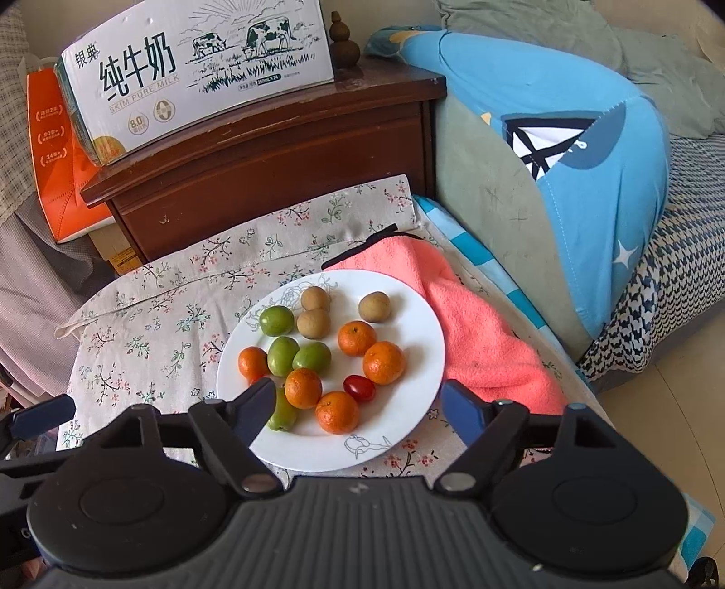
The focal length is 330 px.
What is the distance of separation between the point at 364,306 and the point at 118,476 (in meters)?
0.26

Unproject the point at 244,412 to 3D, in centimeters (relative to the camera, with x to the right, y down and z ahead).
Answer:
(-3.8, 3.6, 10.4)

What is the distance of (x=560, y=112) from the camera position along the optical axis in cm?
19.2

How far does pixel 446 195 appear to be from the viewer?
1.503 ft

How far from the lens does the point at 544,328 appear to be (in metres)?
0.29

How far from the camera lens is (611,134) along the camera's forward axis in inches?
6.18

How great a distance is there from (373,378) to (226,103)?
1.222ft

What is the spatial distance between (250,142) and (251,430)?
35.6 centimetres

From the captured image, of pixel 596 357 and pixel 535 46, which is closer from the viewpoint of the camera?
pixel 535 46

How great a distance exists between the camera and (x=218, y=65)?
312 millimetres

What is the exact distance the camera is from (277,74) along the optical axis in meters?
0.34

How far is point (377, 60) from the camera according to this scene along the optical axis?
1.551 feet

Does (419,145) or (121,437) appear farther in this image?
(419,145)

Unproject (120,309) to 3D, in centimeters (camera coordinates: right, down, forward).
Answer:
(-34.2, 0.6, 39.9)

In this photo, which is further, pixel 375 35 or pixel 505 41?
pixel 375 35

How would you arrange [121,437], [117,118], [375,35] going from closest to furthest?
[121,437] → [117,118] → [375,35]

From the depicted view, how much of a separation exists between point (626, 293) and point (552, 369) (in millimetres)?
111

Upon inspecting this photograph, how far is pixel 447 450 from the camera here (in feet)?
0.75

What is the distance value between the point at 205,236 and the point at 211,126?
15.6 cm

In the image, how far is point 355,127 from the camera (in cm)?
37.8

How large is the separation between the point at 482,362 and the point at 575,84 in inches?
9.13

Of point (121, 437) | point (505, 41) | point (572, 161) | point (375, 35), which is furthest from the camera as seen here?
point (375, 35)

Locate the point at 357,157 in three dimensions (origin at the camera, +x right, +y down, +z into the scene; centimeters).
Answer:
(-0.1, -19.1, 41.0)
